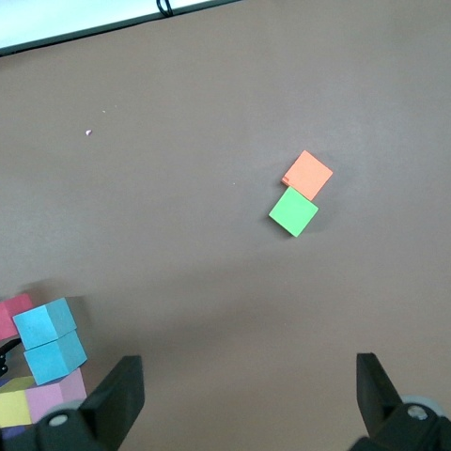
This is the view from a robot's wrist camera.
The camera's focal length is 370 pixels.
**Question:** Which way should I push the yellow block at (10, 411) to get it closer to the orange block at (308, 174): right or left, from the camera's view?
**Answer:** right

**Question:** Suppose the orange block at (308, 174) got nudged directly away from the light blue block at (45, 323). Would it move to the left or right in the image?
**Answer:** right

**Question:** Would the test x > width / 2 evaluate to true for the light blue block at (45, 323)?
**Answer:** no

